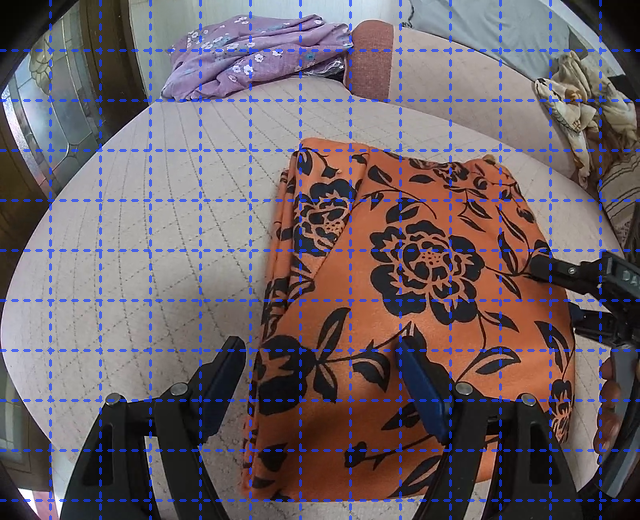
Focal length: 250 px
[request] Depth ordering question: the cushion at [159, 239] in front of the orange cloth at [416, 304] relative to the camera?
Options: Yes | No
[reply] No
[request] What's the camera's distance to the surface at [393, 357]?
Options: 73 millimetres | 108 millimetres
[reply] 108 millimetres
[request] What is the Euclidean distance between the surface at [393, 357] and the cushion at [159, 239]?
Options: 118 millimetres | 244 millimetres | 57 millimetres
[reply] 244 millimetres
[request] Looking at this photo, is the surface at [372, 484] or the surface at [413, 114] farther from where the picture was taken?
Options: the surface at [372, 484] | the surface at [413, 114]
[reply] the surface at [413, 114]
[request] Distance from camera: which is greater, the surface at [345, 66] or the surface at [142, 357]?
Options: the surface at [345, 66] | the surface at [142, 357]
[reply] the surface at [345, 66]
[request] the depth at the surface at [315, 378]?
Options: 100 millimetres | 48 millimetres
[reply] 100 millimetres
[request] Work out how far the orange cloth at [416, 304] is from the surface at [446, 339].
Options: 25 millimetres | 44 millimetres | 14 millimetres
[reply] 25 millimetres
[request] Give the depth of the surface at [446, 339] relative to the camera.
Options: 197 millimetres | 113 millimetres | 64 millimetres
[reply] 113 millimetres
